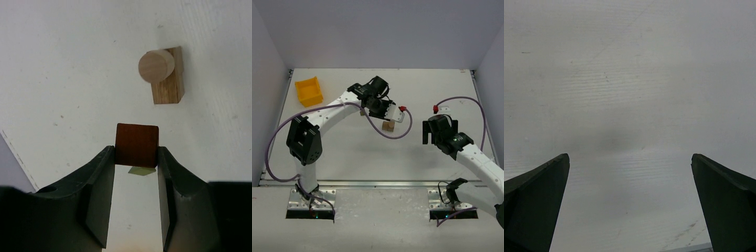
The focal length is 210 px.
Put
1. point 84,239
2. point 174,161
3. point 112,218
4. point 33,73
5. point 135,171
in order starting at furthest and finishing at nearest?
point 112,218 > point 33,73 > point 135,171 > point 174,161 > point 84,239

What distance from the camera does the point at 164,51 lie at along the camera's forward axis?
0.198 metres

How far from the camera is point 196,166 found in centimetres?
29.5

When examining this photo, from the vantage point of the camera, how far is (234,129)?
250 mm

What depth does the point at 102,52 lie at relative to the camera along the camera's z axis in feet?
0.952

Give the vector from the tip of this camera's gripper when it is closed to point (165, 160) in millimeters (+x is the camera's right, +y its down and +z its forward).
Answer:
(16, -7, -37)

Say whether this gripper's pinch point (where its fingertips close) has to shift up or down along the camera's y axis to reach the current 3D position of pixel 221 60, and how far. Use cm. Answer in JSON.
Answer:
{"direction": "up", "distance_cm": 10.1}

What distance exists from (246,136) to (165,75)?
0.469 ft

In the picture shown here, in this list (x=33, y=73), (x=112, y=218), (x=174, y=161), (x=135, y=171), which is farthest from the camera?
(x=112, y=218)

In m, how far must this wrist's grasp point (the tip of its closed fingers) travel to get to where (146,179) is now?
0.211

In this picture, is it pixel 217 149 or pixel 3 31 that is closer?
pixel 217 149

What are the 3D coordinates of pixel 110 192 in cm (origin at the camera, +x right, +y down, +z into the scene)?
(-0.9, 4.0, 12.3)

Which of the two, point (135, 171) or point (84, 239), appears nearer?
point (84, 239)

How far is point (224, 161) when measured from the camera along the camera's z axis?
273mm

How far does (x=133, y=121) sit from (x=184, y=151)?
0.089 meters

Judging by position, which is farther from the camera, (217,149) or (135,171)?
(135,171)

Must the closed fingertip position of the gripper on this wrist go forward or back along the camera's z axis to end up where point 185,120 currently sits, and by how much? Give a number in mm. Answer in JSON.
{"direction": "forward", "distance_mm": 127}

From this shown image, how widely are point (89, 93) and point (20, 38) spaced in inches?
5.61

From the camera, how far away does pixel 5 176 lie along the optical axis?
1.553 ft

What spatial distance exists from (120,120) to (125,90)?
5.0 cm

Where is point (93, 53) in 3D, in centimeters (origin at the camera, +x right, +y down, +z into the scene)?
(-4.6, -10.3, 29.7)

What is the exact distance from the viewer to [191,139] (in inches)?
11.10

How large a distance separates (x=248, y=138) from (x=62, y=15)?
303mm

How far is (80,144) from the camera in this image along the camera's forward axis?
381mm

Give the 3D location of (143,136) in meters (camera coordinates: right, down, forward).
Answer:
(0.012, 0.007, 0.138)

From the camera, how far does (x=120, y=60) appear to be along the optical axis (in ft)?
0.928

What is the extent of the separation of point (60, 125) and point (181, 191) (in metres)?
0.345
